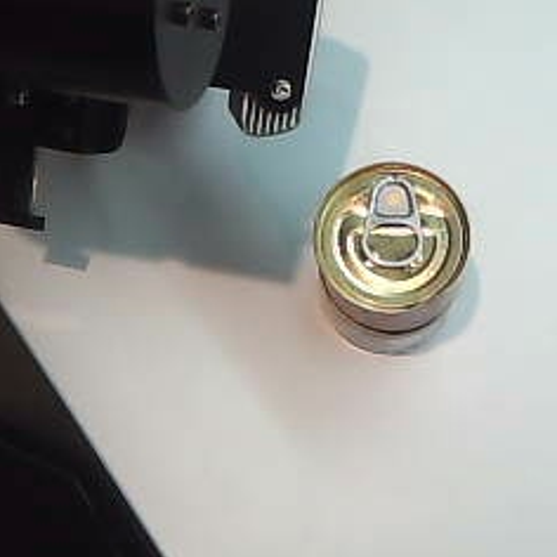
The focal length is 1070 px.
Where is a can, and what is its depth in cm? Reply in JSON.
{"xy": [390, 223], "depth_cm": 36.7}
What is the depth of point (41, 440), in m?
0.411
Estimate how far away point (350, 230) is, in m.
0.367
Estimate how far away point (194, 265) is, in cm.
43.3
